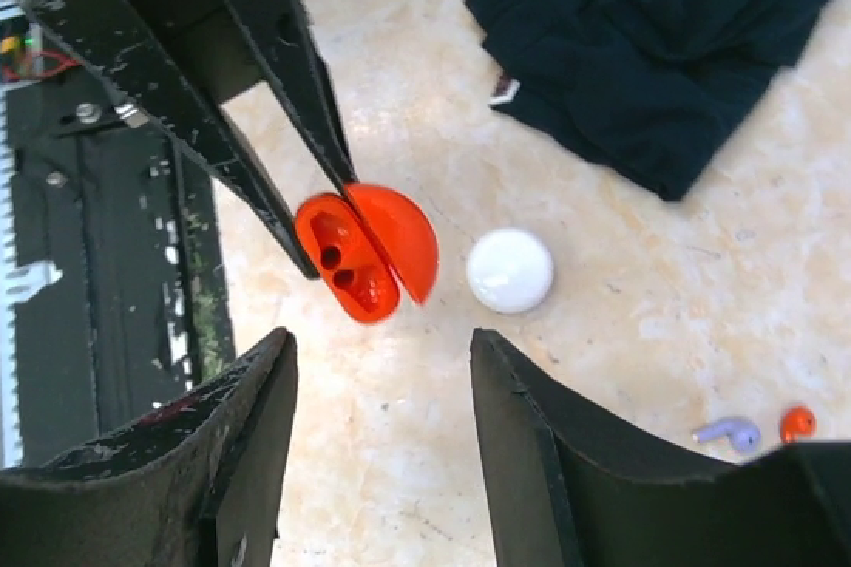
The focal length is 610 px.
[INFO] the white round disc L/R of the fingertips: right
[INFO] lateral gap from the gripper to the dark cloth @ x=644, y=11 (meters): right 0.133
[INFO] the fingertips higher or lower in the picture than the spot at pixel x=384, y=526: higher
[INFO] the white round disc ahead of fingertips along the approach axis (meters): 0.134
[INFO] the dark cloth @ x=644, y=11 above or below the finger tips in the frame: above
